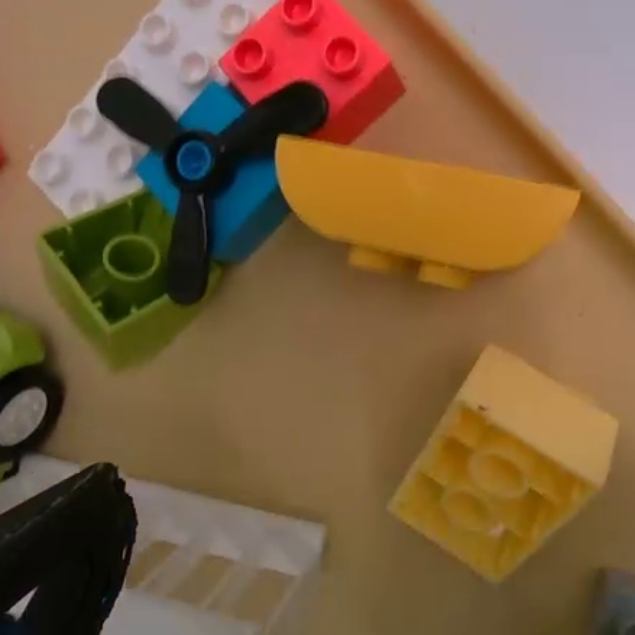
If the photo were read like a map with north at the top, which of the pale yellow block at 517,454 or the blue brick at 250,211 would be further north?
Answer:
The blue brick.
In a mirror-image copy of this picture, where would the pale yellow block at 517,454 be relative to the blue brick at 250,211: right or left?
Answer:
Left.
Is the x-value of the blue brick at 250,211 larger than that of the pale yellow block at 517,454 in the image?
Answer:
No.
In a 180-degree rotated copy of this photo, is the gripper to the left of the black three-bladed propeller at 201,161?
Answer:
Yes.
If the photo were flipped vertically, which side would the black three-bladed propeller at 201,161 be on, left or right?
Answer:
Left.
